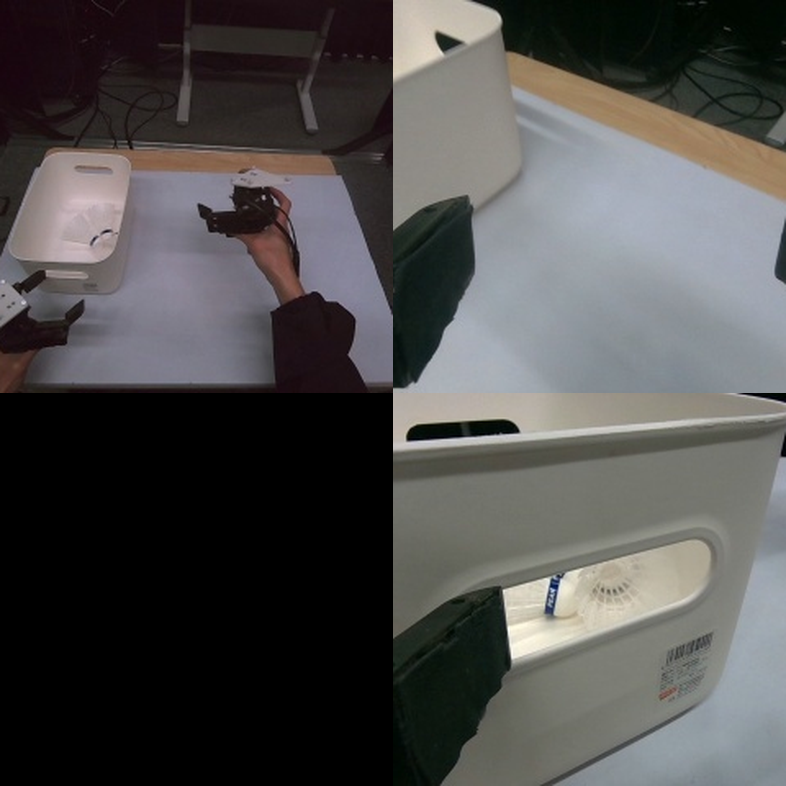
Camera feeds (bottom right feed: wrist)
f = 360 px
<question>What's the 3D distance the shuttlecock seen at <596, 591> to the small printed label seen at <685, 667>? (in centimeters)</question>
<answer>My estimate is 12.4 cm.</answer>
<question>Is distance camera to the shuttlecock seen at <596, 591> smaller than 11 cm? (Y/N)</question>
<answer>N</answer>
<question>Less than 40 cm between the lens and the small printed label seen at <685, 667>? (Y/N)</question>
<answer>Y</answer>
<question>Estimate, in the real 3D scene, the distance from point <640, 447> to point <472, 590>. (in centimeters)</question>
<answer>Around 5.4 cm.</answer>
